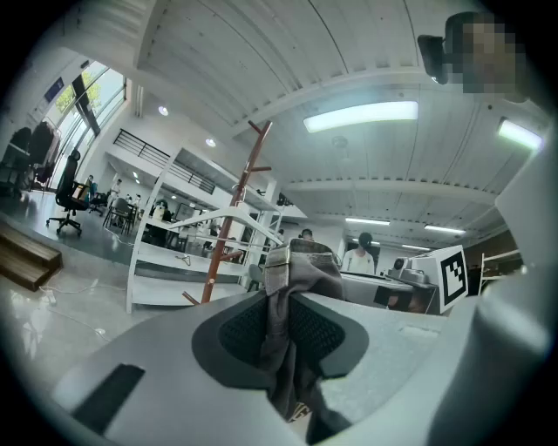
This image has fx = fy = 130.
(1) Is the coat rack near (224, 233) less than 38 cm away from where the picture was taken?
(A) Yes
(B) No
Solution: B
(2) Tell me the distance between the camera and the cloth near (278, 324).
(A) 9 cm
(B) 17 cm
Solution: A
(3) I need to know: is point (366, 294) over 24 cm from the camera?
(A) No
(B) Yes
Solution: A
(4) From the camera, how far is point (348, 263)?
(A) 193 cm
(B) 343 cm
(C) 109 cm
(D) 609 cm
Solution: A
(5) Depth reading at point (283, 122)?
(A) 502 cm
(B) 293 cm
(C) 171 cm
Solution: C
